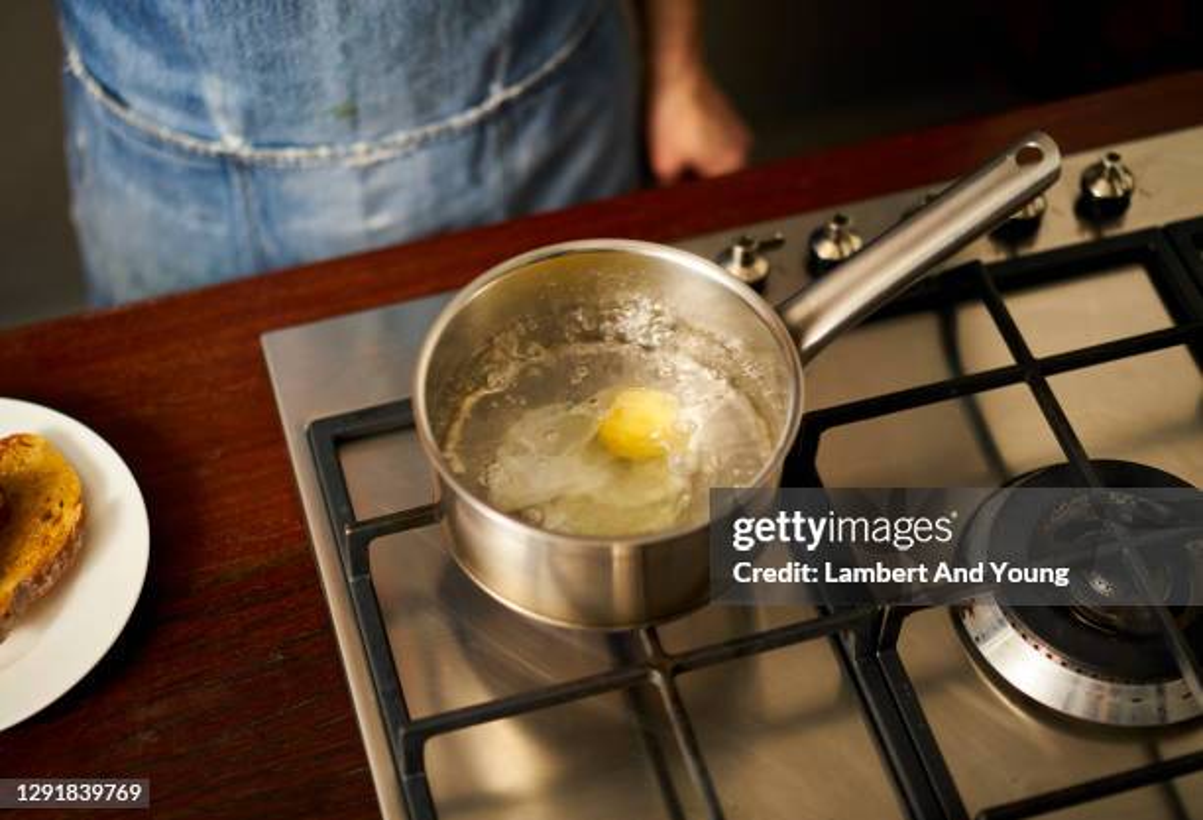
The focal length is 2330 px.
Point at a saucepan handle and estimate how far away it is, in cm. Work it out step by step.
Pixel: (920, 242)
Edge pixels: (793, 333), (1056, 146)
Apparent size = sqrt((1056 - 793)**2 + (333 - 146)**2) = 323 px
True size ~ 13.5 cm
Distance from the camera = focal length * true size / apparent size = 2330 * 13.5 / 323 = 97.4 cm
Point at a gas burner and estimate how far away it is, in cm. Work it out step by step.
Pixel: (1091, 628)
Edge pixels: (1054, 467), (1109, 724)
Apparent size = sqrt((1109 - 1054)**2 + (724 - 467)**2) = 263 px
True size ~ 10.8 cm
Distance from the camera = focal length * true size / apparent size = 2330 * 10.8 / 263 = 95.7 cm
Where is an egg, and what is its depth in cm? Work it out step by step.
Pixel: (596, 465)
Edge pixels: (488, 476), (687, 455)
Apparent size = sqrt((687 - 488)**2 + (476 - 455)**2) = 200 px
True size ~ 8.3 cm
Distance from the camera = focal length * true size / apparent size = 2330 * 8.3 / 200 = 96.7 cm
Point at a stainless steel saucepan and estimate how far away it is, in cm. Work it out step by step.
Pixel: (696, 305)
Edge pixels: (449, 529), (1044, 134)
Apparent size = sqrt((1044 - 449)**2 + (529 - 134)**2) = 714 px
True size ~ 29.8 cm
Distance from the camera = focal length * true size / apparent size = 2330 * 29.8 / 714 = 97.2 cm
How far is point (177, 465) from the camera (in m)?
1.06
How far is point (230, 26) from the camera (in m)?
1.19
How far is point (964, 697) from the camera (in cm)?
97.4
